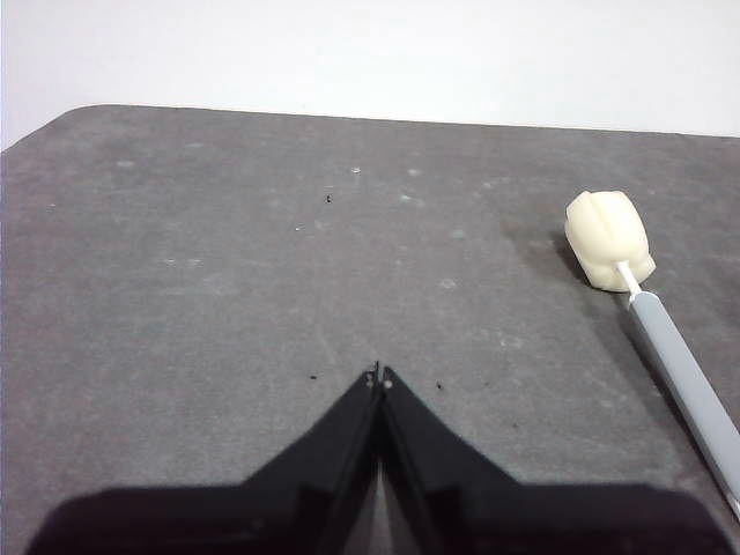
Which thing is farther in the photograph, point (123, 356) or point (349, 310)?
point (349, 310)

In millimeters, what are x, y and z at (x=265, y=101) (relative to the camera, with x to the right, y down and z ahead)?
(-152, -238, 706)

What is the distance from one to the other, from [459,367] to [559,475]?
0.271 feet

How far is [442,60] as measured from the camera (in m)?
0.692

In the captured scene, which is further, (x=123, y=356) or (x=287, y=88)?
(x=287, y=88)

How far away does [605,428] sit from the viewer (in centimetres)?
28.0

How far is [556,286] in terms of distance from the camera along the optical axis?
0.399 metres

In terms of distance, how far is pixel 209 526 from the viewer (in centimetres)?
5.3

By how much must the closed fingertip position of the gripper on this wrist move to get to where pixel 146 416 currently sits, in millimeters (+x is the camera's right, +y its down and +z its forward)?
(-118, 40, 143)

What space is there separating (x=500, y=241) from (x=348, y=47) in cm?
37.5

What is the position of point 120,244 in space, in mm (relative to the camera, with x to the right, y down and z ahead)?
(-198, -26, 404)

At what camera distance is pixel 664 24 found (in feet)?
2.238

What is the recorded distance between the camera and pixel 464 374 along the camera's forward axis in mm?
307

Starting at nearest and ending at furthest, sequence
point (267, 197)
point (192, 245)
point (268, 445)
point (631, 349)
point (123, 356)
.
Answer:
point (268, 445)
point (123, 356)
point (631, 349)
point (192, 245)
point (267, 197)

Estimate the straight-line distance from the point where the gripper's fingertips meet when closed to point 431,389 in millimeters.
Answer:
178

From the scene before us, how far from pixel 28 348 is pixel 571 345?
1.070ft

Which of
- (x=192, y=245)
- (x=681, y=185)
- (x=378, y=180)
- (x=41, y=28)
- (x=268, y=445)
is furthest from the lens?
(x=41, y=28)

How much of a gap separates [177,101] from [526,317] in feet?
1.852

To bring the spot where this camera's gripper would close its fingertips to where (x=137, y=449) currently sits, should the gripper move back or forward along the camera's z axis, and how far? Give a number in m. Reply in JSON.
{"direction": "forward", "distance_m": 0.126}

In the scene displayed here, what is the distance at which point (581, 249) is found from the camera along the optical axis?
400mm

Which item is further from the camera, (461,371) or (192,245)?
(192,245)

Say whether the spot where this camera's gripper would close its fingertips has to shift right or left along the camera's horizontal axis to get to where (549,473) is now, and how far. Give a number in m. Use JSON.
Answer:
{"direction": "right", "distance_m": 0.081}

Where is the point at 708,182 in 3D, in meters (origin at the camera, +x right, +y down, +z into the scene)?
(0.382, -0.112, 0.611)

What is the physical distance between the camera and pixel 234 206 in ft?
1.550

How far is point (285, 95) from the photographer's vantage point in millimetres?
704

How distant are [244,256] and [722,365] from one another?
1.098 feet

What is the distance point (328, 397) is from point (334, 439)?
0.645 ft
